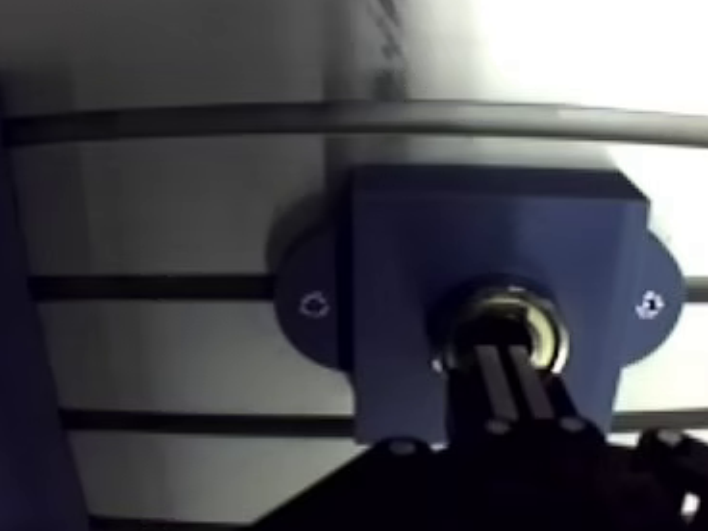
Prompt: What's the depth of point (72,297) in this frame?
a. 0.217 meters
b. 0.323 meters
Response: a

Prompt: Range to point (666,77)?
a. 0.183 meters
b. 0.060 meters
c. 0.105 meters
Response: a

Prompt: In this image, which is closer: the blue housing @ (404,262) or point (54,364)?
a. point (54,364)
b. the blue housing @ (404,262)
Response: b

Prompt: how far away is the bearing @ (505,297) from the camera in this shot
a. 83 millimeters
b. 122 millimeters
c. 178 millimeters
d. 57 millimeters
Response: c

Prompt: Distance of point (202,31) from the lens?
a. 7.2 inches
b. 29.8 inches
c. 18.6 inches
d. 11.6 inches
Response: a

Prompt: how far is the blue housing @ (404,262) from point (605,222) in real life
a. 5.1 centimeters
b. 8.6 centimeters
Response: a

